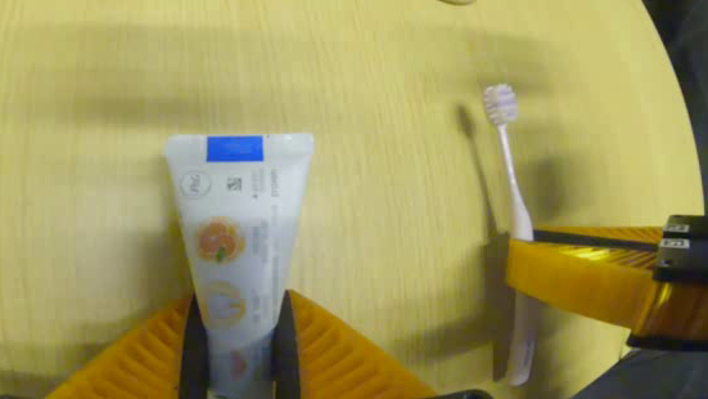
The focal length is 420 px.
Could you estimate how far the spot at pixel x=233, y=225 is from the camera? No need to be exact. 4 in
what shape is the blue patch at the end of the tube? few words a rectangle
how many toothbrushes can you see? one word one
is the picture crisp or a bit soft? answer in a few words a bit soft and grainy
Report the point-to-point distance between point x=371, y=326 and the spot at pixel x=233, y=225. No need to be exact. 4 in
